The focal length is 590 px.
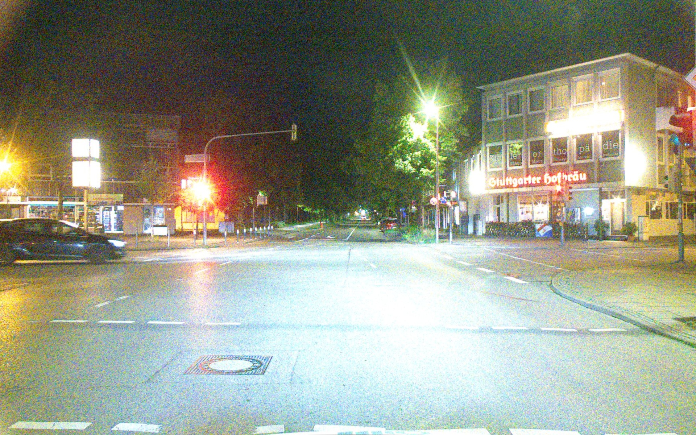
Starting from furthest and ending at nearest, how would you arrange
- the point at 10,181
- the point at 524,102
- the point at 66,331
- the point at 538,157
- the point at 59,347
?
the point at 538,157, the point at 524,102, the point at 10,181, the point at 66,331, the point at 59,347

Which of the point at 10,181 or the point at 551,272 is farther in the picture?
the point at 10,181

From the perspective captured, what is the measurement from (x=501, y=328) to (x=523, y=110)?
32.5 meters

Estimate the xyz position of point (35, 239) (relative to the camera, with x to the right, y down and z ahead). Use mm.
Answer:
(-10167, 768, 18685)

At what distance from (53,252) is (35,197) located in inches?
1390

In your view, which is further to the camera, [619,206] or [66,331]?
[619,206]

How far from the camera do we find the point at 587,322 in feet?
29.3

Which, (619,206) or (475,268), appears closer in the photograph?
(475,268)

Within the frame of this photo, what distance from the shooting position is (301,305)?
10.2m

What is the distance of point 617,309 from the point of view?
967 cm

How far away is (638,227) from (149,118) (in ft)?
131

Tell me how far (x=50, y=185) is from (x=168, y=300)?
146 ft

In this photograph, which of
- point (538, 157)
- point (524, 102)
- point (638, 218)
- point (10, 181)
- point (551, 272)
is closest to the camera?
point (551, 272)

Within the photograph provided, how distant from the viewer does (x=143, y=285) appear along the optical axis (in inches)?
513

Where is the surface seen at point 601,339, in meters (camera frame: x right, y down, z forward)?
(3.26, 1.57, 7.70)

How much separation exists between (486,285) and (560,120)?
25595 mm

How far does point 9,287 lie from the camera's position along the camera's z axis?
13.2 meters

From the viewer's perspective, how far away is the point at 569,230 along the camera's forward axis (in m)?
35.9

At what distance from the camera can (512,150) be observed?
131ft

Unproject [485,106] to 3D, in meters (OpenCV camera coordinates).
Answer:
(9.19, -7.14, 40.81)

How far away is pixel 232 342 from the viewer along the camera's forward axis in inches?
273

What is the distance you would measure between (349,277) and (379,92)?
1077 inches

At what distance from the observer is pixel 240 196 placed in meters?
58.9
